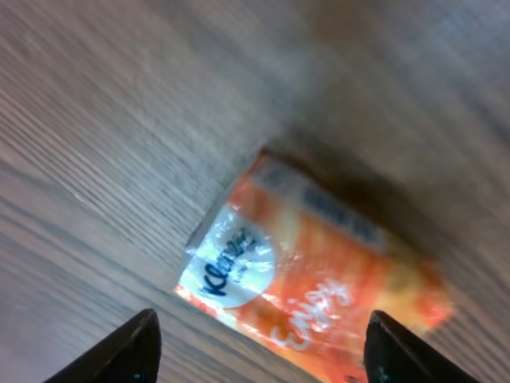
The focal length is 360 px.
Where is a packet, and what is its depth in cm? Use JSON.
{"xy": [297, 266], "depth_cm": 10.1}
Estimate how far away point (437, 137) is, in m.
0.11
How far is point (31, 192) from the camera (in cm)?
15.0
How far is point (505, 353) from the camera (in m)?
0.13
